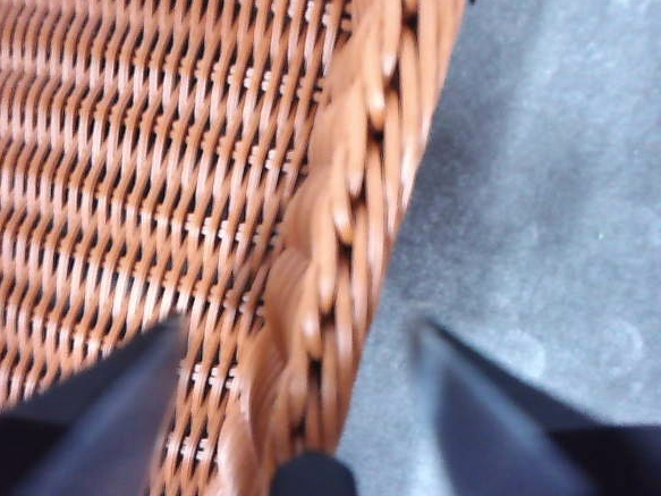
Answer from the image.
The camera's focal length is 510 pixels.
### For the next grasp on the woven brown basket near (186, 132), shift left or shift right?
Left.

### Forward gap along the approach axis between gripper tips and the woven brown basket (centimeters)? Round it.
About 4 centimetres.

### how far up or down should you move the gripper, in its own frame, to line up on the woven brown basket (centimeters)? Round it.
Up 4 centimetres.

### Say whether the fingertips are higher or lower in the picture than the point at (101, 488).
Higher.

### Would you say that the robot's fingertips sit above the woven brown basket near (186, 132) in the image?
No.

